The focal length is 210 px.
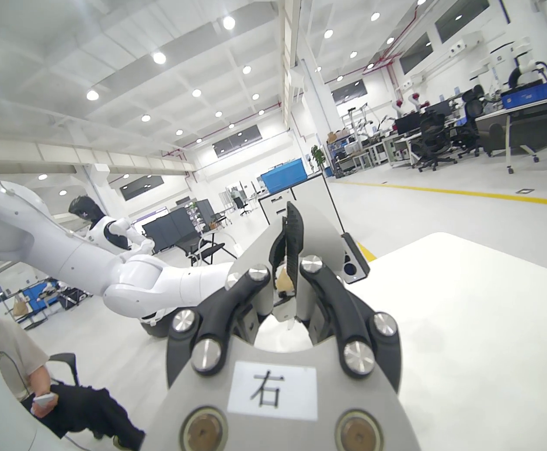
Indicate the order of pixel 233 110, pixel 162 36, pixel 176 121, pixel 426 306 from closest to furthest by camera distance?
1. pixel 426 306
2. pixel 162 36
3. pixel 176 121
4. pixel 233 110

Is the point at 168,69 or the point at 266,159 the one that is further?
the point at 266,159

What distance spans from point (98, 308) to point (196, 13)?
18.282ft

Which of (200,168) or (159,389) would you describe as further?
(200,168)

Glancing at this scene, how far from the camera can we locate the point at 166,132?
19.410 feet

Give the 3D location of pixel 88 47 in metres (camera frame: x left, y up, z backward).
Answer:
(2.776, 2.642, -2.677)

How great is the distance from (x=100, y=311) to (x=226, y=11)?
5773mm

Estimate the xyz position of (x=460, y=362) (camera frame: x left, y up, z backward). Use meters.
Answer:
(-0.257, -0.190, -0.265)

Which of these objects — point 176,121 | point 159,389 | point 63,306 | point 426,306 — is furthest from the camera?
point 176,121

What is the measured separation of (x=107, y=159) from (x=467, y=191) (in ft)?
24.181

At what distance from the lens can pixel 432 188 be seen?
10.105 feet

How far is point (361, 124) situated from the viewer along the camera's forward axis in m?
6.542

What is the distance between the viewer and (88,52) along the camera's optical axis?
2.739 meters

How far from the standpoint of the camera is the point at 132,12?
248.7 centimetres

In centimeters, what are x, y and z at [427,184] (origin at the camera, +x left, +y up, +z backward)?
(-264.4, 69.6, -337.6)

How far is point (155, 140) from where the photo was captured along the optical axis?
595.2 cm

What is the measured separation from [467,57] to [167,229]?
8.448 m

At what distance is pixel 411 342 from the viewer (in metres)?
0.330

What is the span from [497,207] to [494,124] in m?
2.196

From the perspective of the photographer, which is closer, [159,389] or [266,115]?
[159,389]

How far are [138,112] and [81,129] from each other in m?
1.272

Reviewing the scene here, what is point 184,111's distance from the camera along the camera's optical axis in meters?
5.350

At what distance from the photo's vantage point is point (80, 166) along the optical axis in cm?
472.9
